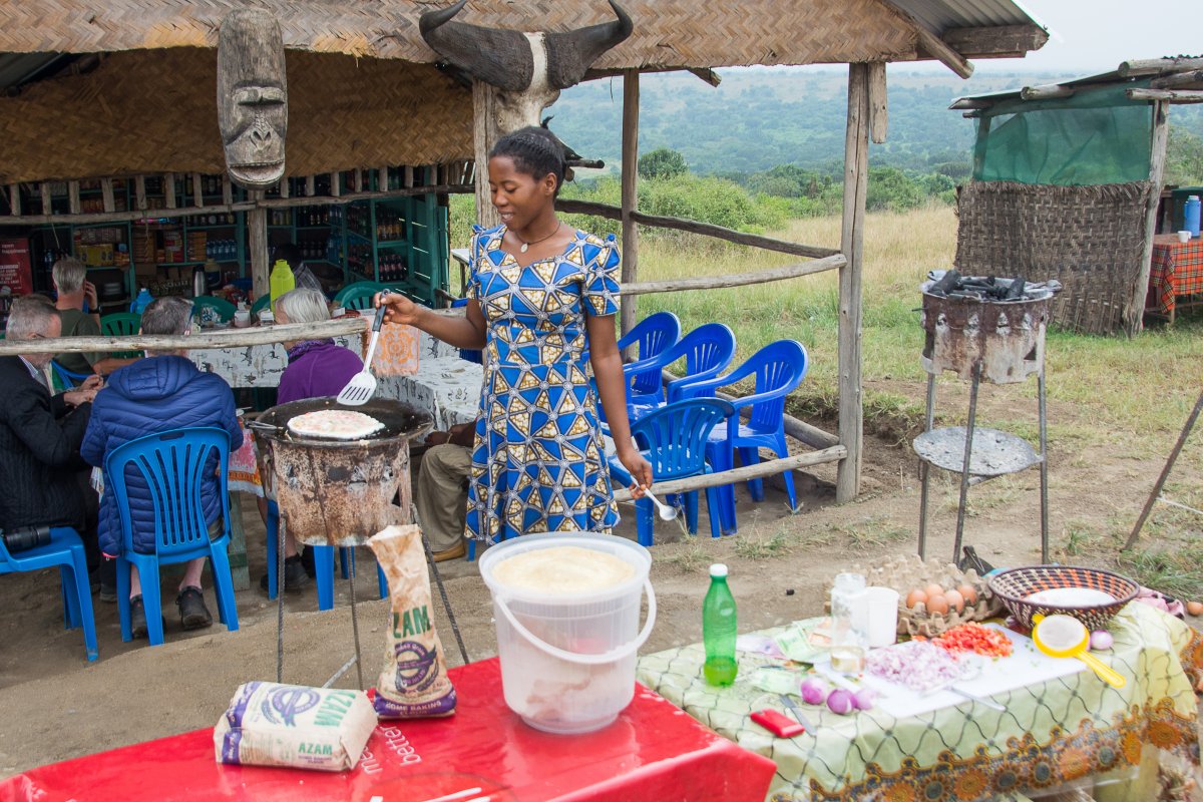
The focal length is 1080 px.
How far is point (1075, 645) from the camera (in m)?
3.09
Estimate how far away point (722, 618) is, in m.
2.85
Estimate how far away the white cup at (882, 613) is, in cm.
308.8
